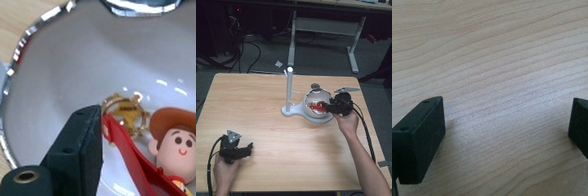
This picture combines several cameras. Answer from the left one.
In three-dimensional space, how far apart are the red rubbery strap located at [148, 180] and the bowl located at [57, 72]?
9.0 centimetres

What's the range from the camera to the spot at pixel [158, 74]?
18.8 centimetres

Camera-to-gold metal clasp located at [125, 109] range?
18.9 centimetres

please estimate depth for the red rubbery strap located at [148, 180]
12.3 centimetres

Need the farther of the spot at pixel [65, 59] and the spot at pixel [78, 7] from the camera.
The spot at pixel [65, 59]

